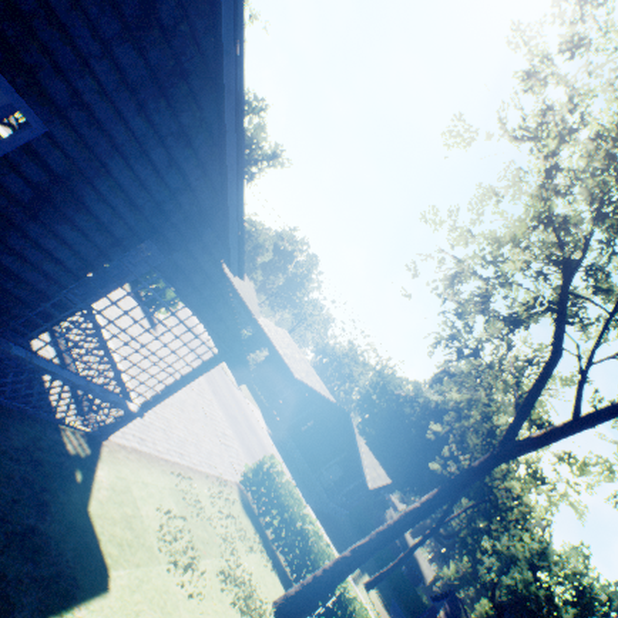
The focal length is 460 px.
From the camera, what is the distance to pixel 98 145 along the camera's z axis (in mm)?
5294

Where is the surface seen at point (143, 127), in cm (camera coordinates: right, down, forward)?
(-196, -215, 542)

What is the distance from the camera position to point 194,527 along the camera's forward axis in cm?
1196

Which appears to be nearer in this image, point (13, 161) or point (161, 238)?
point (13, 161)

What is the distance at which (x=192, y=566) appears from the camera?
10526 millimetres

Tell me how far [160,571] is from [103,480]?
2.12 metres

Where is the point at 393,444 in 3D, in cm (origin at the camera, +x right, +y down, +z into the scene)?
(1106, 1773, 5933)

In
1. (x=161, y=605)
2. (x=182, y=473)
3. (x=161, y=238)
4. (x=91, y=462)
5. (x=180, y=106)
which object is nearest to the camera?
(x=180, y=106)

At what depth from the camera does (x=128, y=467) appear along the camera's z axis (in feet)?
34.8

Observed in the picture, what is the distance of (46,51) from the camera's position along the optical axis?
4356mm

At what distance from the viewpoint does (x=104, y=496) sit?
8909 millimetres

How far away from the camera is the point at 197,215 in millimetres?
7621

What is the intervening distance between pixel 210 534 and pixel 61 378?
719 cm

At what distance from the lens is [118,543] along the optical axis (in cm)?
838

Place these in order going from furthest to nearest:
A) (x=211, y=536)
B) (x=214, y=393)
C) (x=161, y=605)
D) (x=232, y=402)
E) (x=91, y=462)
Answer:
(x=232, y=402), (x=214, y=393), (x=211, y=536), (x=91, y=462), (x=161, y=605)

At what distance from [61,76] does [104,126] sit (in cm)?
66

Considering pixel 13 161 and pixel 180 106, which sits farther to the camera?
pixel 180 106

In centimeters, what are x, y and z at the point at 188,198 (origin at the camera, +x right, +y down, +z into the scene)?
(-172, -158, 656)

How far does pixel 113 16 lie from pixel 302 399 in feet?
147

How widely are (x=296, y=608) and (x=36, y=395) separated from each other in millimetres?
10124

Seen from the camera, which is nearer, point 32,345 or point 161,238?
point 161,238

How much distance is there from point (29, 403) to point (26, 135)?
18.2ft

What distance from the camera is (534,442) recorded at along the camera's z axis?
13.8 meters
